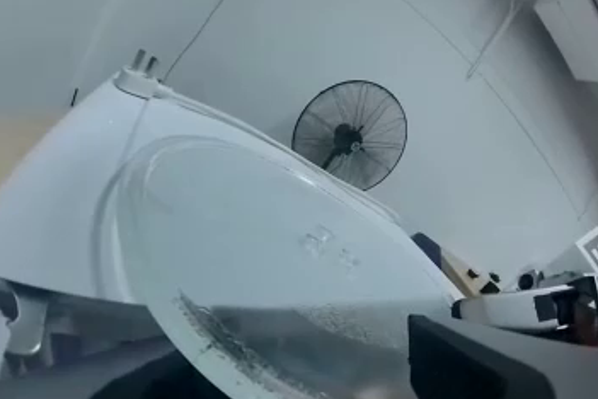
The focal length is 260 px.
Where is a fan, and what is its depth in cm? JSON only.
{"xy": [350, 132], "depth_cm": 156.9}
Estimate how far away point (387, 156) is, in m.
1.60
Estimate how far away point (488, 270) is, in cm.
244.4
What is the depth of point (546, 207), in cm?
223.6
